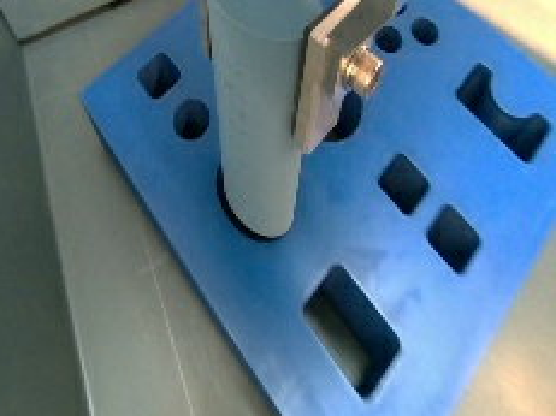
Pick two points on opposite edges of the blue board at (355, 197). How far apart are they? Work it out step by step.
True size ≈ 23.6 cm
Endpoints: (204, 296), (544, 74)
Size in pixels = sqrt((544 - 204)^2 + (296 - 74)^2) = 406 px
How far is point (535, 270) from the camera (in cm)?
24.2
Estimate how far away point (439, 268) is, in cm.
19.2
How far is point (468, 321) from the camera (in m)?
0.182
